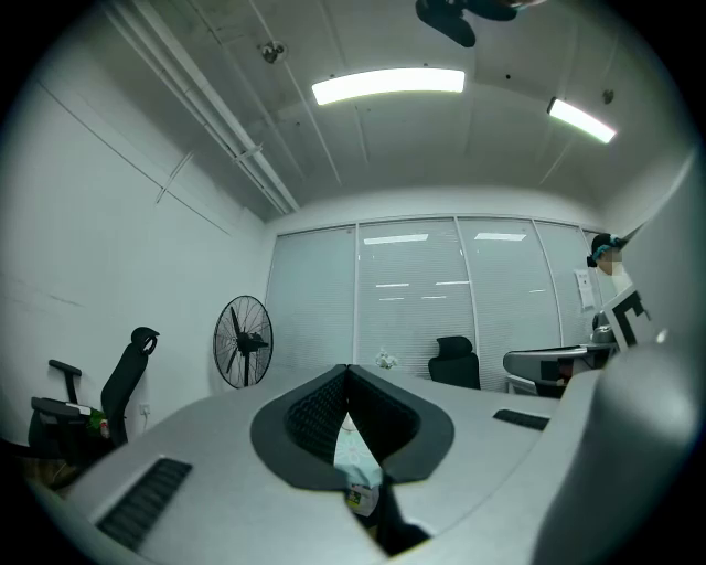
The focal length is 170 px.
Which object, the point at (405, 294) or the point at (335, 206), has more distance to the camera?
the point at (335, 206)
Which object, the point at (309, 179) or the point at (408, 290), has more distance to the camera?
the point at (309, 179)
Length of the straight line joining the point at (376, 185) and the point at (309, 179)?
about 3.6 ft
